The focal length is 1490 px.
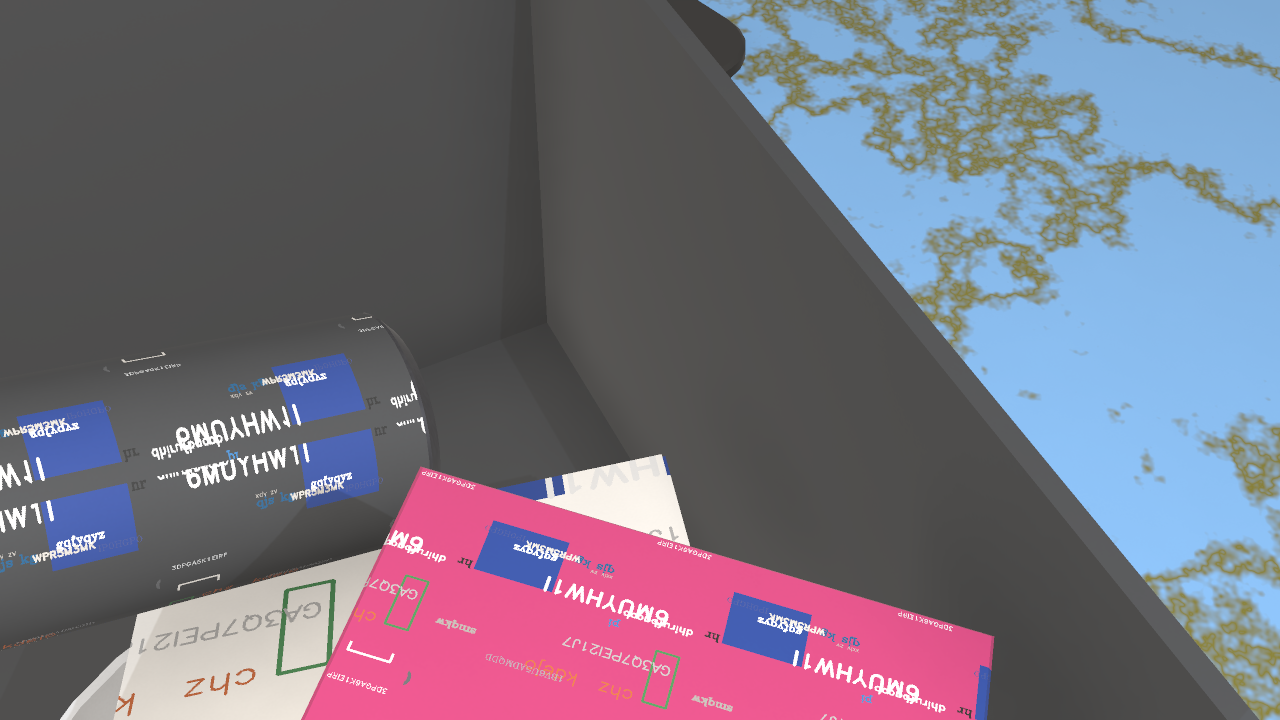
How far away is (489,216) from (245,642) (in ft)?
0.672

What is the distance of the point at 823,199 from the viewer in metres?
0.352

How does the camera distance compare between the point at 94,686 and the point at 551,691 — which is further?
the point at 94,686

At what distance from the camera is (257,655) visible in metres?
0.395

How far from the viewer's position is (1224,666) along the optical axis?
1.707 feet

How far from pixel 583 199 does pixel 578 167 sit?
0.012 m

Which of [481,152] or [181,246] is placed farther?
[481,152]

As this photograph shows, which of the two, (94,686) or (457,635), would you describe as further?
(94,686)

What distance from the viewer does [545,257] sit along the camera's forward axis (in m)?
0.580

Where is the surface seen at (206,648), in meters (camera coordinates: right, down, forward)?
(-0.117, 0.078, 0.401)

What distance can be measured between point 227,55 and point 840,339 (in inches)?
8.35

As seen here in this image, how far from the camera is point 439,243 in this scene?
1.801ft

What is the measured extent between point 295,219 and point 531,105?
91 millimetres

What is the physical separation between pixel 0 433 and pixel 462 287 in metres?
0.244

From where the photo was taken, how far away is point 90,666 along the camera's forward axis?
0.511m

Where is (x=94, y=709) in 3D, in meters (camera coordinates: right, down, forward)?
(-0.157, 0.100, 0.426)

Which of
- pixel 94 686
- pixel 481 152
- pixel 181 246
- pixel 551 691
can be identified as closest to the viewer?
pixel 551 691

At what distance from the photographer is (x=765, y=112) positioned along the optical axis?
70.1 cm

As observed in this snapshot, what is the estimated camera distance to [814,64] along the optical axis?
2.373ft

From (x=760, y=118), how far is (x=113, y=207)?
0.220m

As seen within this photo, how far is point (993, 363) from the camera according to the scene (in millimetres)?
606

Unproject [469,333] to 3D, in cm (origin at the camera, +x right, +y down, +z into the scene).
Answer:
(-6.8, -1.1, 59.4)

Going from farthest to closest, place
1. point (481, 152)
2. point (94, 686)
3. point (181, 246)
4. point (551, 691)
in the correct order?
point (481, 152) > point (181, 246) > point (94, 686) > point (551, 691)
